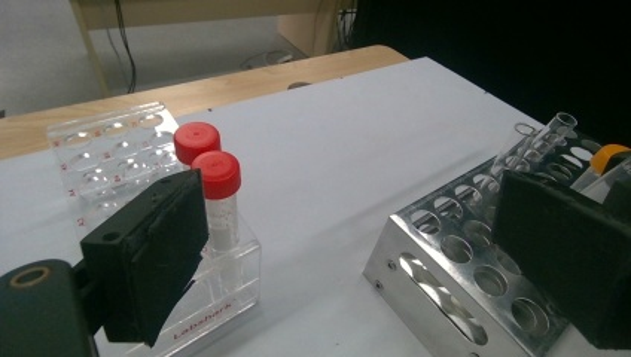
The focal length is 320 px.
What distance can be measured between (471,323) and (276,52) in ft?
6.851

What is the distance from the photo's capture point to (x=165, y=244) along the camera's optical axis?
0.236 ft

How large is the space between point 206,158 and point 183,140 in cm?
1.6

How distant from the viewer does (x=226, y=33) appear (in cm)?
215.8

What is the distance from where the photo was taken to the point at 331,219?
0.941 ft

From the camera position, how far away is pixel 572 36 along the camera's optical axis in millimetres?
757

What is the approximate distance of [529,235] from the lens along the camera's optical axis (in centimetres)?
8.1

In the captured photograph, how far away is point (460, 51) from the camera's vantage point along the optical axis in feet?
3.393

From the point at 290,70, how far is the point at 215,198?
0.413 metres

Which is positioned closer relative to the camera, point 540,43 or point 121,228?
point 121,228

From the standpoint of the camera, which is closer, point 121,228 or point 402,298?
point 121,228

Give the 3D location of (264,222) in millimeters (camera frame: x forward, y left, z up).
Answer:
(274, 43, -37)

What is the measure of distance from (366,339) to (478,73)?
1.010 m

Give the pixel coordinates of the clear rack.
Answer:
(112, 149)

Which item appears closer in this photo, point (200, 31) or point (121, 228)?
point (121, 228)

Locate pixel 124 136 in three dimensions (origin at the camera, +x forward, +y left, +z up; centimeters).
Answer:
(22.4, 13.3, 3.0)

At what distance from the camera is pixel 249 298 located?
21.1 centimetres

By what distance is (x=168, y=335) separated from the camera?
0.181 metres
